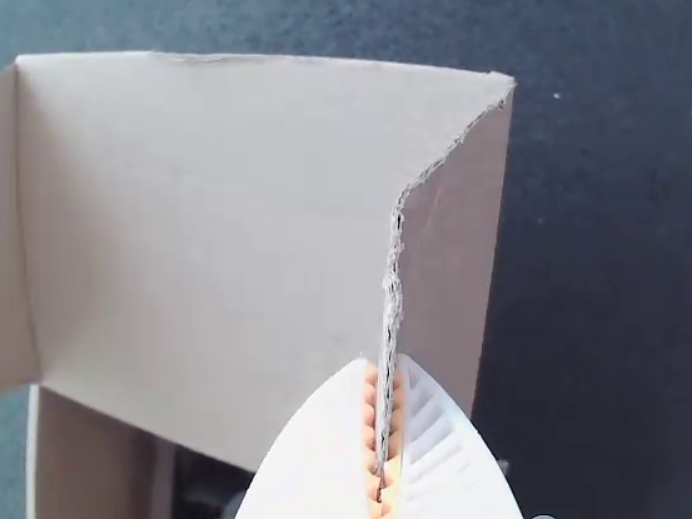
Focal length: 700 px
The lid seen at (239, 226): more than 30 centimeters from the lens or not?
No.
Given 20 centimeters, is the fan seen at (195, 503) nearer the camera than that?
No.
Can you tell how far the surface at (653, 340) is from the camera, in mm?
Approx. 251 millimeters.
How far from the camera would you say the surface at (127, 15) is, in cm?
Approx. 35.8 centimeters.
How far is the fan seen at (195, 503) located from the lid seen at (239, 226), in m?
Approx. 0.152 meters.
